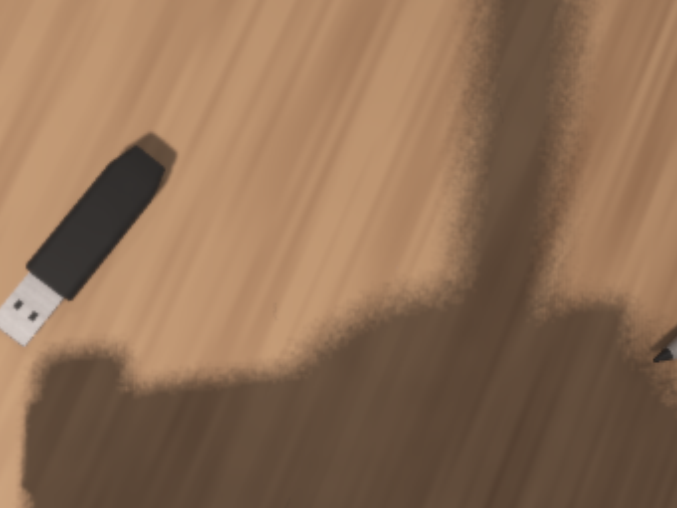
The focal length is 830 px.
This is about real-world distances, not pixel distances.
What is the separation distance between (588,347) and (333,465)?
2.59 inches

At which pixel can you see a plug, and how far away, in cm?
(80, 244), 15.4 cm

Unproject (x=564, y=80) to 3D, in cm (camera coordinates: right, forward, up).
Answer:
(5.2, 20.1, 4.0)

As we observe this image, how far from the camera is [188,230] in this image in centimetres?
17.2

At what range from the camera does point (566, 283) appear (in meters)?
0.197

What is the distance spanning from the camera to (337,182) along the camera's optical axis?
0.598 feet

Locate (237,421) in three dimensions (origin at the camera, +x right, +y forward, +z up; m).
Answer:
(-0.021, 0.171, -0.035)

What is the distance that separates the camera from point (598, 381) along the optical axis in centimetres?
19.7

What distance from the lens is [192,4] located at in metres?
0.176

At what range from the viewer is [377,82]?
18.7 cm

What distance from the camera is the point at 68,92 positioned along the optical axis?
167 mm

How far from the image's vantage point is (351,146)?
184mm
